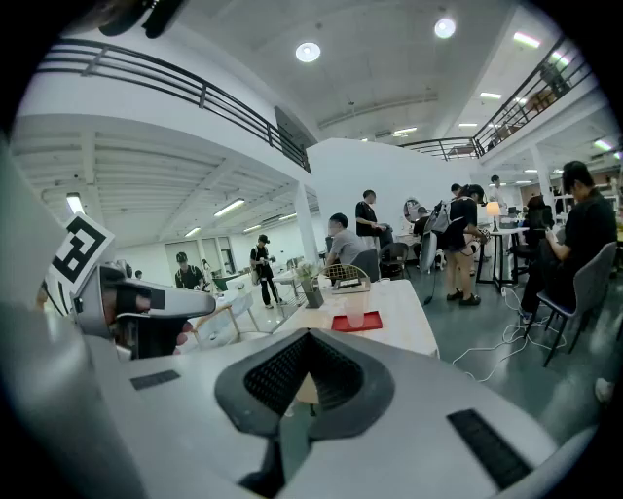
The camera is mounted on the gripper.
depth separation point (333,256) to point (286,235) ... 12.0 feet
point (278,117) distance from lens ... 10.2 feet
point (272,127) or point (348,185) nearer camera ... point (272,127)
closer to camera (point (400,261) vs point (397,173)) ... point (400,261)
